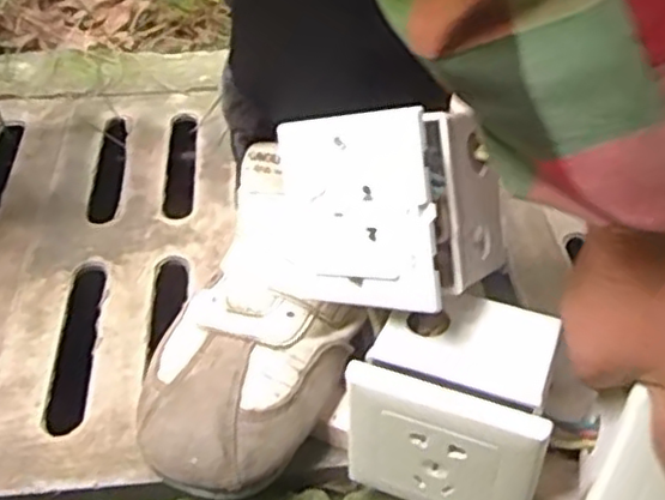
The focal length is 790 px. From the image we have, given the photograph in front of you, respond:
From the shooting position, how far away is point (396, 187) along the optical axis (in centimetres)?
32.0

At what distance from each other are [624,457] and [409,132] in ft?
0.507

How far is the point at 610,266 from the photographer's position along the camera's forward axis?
0.283 meters

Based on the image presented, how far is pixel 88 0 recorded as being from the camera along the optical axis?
84.6 centimetres

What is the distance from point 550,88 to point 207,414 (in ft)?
0.755

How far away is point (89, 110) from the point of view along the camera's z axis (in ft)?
2.194

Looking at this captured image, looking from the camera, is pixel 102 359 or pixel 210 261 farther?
pixel 210 261

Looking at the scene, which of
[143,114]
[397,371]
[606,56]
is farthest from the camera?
[143,114]

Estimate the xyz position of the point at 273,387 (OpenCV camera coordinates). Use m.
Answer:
(-0.029, 0.067, 0.387)

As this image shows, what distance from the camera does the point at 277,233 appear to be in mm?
400

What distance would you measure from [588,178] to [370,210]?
0.115 meters

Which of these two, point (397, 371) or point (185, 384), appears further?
point (185, 384)

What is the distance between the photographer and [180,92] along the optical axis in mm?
691

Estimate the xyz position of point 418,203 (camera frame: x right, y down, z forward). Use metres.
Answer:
(0.034, -0.019, 0.316)

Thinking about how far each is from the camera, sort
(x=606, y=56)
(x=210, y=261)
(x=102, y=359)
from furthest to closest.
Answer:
(x=210, y=261)
(x=102, y=359)
(x=606, y=56)

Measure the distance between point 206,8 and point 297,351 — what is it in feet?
1.795

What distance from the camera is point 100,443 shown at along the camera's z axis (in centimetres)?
42.6

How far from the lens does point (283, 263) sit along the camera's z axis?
0.391m

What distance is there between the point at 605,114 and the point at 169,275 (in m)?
0.356

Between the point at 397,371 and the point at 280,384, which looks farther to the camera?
the point at 280,384

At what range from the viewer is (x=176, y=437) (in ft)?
1.221

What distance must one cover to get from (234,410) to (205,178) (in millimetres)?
260

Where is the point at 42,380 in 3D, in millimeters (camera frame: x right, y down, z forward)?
(-166, 75, 457)
